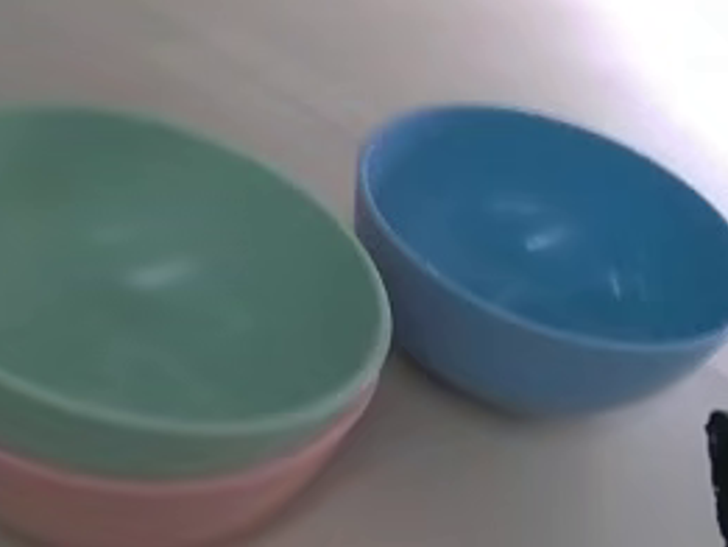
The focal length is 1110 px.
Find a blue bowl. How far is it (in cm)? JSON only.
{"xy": [562, 280], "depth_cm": 38.0}
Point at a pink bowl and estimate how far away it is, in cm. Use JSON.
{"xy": [76, 512], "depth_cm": 25.2}
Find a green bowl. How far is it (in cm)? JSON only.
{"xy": [101, 288], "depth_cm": 32.4}
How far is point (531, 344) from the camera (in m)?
0.302
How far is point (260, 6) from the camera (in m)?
0.526
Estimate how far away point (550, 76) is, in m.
0.537
